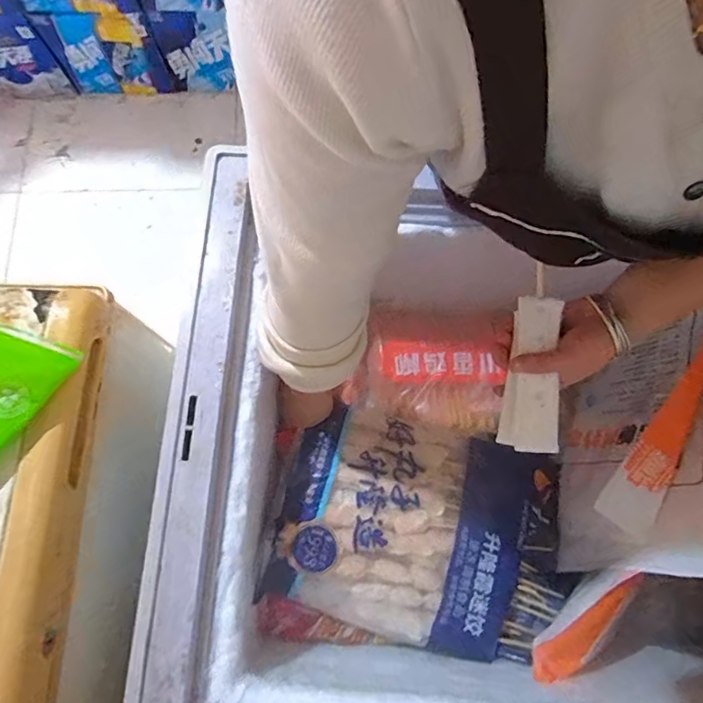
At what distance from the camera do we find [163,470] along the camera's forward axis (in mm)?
441

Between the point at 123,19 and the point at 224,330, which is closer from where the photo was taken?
the point at 224,330

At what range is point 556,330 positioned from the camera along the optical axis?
450 millimetres

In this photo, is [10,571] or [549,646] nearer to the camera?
[10,571]

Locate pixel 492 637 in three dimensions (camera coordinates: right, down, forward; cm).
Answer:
(16.3, 32.9, 56.3)

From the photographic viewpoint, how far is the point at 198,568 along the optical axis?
17.06 inches

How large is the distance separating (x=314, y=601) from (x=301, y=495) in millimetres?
114

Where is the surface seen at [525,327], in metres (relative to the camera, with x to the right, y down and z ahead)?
(0.163, -0.023, 0.457)

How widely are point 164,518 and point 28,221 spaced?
130.1 cm

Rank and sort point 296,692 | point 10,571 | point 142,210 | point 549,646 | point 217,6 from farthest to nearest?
point 142,210 > point 217,6 > point 549,646 > point 296,692 > point 10,571

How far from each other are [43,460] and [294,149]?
0.319m

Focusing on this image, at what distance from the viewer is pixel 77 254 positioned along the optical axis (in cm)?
134.2

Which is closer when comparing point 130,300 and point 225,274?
point 225,274

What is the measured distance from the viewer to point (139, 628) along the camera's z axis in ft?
1.323

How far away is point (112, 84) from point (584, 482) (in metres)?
1.553

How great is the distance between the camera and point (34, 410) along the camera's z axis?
0.375m

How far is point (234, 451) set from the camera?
47.1 cm

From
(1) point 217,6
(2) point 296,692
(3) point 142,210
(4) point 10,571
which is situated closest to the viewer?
(4) point 10,571

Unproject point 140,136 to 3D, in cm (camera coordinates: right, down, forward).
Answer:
(-61.6, -62.7, 142.8)

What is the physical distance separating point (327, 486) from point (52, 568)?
0.281 m

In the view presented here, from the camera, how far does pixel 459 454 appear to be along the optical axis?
637 mm

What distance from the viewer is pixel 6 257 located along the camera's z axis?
4.454ft

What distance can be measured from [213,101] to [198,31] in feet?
0.647
